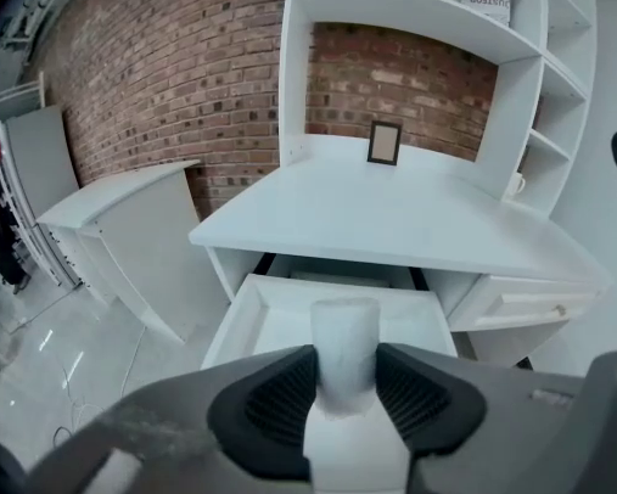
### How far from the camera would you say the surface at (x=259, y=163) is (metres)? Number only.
0.78

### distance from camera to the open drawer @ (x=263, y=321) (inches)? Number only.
13

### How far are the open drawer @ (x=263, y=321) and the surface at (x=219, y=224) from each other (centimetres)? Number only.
20

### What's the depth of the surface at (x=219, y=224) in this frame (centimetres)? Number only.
23

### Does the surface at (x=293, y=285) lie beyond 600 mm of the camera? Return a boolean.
False

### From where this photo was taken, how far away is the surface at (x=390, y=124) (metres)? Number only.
0.52

